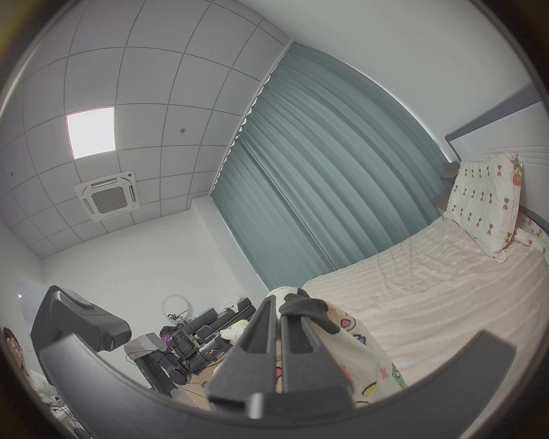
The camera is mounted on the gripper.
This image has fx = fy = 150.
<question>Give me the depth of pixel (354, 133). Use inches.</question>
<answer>It's about 49 inches away.</answer>
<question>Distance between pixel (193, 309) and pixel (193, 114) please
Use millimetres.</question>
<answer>About 3130 millimetres.</answer>
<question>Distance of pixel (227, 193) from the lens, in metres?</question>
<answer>It's about 2.89 metres away.</answer>
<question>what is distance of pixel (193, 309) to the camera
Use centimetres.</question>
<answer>224 centimetres, roughly.</answer>
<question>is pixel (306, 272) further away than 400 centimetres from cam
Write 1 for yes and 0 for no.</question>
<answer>0</answer>
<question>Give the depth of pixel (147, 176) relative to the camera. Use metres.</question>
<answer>It's roughly 1.80 metres from the lens.</answer>
